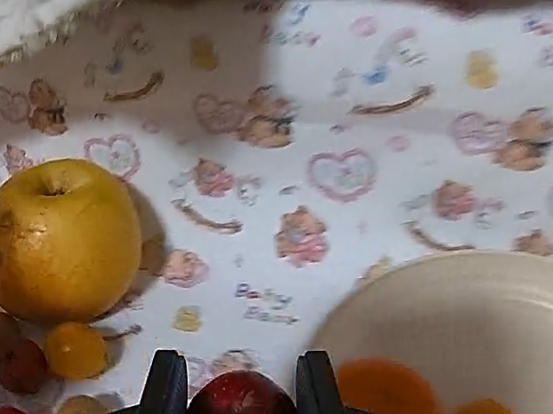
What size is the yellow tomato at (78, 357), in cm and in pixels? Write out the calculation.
Real span ≈ 2.9 cm
Opposite edges: (67, 321), (85, 380)
Apparent span = √((85 - 67)² + (380 - 321)²) = 62 px
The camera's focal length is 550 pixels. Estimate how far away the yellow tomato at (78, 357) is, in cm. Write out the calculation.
Depth = focal length · real span / apparent span = 550 · 2.9 / 62 = 25.7 cm
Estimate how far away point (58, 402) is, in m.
0.243
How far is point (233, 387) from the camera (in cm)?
12.0
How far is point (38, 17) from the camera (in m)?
0.157
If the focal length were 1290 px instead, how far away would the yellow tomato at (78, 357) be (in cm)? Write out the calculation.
Depth = focal length · real span / apparent span = 1290 · 2.9 / 62 = 60.3 cm
